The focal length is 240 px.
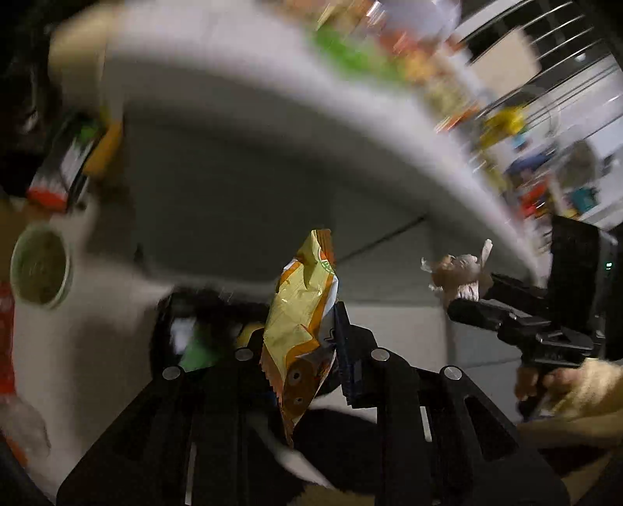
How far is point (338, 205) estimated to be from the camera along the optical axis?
0.290 metres

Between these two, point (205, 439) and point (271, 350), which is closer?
point (205, 439)

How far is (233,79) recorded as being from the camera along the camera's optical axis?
0.104 m

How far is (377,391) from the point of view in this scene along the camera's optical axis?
0.065 metres

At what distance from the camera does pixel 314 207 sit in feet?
0.958

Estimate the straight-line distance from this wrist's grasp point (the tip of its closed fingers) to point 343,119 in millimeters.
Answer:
124

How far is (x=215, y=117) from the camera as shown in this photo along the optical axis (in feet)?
0.417

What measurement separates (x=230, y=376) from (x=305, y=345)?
32mm

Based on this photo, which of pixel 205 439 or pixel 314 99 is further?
pixel 314 99

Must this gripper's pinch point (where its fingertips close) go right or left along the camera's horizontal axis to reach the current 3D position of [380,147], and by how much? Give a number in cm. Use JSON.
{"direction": "right", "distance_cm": 5.0}

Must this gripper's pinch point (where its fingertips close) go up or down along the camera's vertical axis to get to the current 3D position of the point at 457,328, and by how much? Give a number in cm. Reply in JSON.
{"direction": "down", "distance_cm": 48.7}

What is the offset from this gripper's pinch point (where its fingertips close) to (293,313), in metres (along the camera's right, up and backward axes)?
(-0.008, 0.010, 0.034)

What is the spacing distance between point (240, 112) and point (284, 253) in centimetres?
33.3

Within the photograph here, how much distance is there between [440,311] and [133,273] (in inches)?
70.20

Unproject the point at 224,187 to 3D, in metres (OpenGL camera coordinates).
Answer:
(-0.099, 0.074, -0.248)

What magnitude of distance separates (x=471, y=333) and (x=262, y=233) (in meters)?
1.573

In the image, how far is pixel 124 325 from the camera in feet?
1.832

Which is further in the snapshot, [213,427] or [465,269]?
[465,269]

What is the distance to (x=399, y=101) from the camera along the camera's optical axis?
0.196 meters

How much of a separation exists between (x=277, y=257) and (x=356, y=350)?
395mm

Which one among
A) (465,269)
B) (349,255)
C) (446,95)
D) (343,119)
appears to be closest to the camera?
(343,119)

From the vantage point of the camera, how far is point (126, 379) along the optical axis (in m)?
0.504

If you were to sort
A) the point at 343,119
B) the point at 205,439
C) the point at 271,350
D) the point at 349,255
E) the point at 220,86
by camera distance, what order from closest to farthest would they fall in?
1. the point at 205,439
2. the point at 271,350
3. the point at 220,86
4. the point at 343,119
5. the point at 349,255

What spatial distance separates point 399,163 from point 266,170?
126mm

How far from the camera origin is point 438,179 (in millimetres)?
195

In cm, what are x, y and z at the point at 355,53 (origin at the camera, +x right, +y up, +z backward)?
(4.0, 18.7, -16.4)

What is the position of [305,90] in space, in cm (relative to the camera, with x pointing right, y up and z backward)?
(-0.4, 9.5, -11.7)
